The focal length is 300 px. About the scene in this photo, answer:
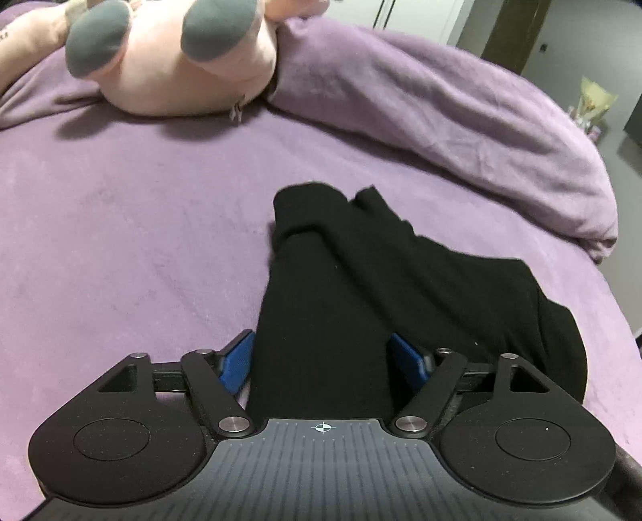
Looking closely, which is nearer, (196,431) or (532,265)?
(196,431)

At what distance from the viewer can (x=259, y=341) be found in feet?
0.435

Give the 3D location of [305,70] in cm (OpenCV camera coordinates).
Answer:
(-2.1, -24.6, 32.5)

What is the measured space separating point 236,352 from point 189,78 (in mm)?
313

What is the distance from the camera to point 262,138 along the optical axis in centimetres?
30.8

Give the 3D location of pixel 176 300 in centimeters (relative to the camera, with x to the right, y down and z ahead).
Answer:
(-8.3, 2.1, 15.4)

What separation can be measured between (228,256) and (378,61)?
309 millimetres

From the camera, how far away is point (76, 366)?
0.108 meters

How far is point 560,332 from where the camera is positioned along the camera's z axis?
152mm

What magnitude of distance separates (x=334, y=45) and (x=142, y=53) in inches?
9.67

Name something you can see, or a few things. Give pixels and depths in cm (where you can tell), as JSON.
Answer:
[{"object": "bunched purple blanket", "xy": [462, 116], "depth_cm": 32.4}, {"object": "pink plush pig", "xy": [181, 60]}, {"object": "purple bed", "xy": [120, 241], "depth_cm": 17.0}, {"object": "black garment", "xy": [341, 305]}]

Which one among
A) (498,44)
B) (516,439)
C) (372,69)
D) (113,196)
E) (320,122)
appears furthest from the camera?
(498,44)

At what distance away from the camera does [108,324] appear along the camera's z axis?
13.1 cm

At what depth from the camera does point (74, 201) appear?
179 mm

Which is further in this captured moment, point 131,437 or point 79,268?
point 79,268

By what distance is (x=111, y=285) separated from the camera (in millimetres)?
147

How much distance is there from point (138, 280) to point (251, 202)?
108mm

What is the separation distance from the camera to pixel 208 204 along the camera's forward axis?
21.4 cm
